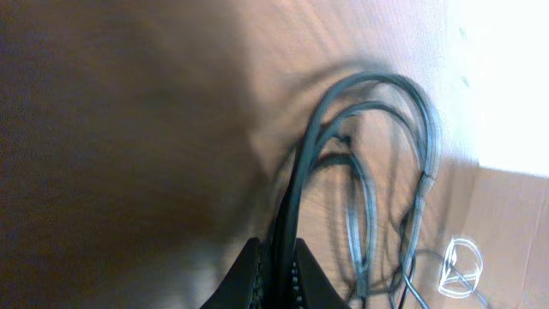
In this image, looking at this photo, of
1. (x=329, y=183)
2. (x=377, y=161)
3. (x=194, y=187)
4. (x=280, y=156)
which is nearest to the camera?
(x=194, y=187)

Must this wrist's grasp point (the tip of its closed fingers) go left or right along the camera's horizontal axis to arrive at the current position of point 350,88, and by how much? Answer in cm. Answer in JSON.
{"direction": "right", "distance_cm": 4.1}

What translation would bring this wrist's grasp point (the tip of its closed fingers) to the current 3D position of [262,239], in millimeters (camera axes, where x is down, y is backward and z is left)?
(2, -22, 5)

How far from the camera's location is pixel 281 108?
4.41 inches

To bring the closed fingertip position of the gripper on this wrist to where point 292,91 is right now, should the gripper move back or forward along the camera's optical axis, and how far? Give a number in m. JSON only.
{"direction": "forward", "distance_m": 0.020}

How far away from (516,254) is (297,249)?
41.02 inches

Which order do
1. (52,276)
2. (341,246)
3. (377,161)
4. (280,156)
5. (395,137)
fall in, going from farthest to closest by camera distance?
(395,137)
(377,161)
(341,246)
(280,156)
(52,276)

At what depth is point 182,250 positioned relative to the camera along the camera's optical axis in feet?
0.29

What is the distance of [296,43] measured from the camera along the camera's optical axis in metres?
0.11

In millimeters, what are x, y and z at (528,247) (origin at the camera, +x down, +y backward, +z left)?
(269, -799, -729)

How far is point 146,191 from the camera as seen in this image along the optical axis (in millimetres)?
75

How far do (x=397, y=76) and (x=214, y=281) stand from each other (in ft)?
0.59

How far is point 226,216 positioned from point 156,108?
0.149 feet

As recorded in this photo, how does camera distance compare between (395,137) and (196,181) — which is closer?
(196,181)

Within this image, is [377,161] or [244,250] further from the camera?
[377,161]

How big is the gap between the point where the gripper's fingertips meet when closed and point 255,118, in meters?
0.05

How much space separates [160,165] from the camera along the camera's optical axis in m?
0.08

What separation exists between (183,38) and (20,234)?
0.06 meters

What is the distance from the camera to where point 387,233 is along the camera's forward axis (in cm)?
23.8

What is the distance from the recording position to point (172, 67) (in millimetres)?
75

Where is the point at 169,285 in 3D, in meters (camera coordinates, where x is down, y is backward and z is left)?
(0.041, -0.086, 0.033)

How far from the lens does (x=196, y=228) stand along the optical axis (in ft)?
0.29

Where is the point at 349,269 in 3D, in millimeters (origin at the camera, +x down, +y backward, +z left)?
(79, -191, -50)

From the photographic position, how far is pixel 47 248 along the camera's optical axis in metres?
0.06

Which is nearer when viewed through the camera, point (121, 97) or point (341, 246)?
point (121, 97)

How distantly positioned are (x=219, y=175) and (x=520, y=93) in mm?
714

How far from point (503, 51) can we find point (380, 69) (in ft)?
1.51
